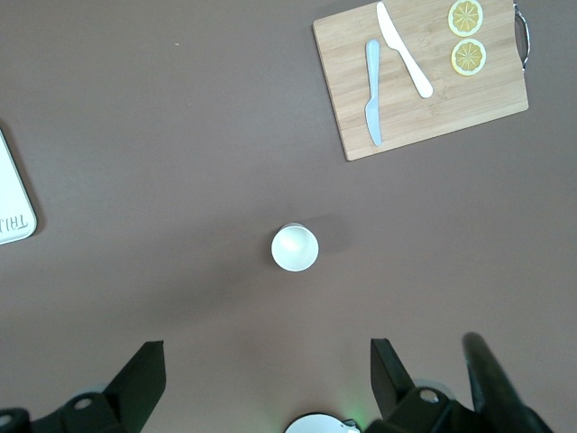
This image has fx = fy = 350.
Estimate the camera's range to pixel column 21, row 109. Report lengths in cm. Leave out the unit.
59.7
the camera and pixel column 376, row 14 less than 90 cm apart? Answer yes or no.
yes
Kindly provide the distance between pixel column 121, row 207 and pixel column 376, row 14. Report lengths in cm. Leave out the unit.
55.4
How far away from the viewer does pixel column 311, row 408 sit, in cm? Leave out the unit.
71.8
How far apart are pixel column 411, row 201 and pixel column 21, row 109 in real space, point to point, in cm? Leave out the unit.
70.7
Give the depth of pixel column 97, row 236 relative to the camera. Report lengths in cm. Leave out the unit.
64.2
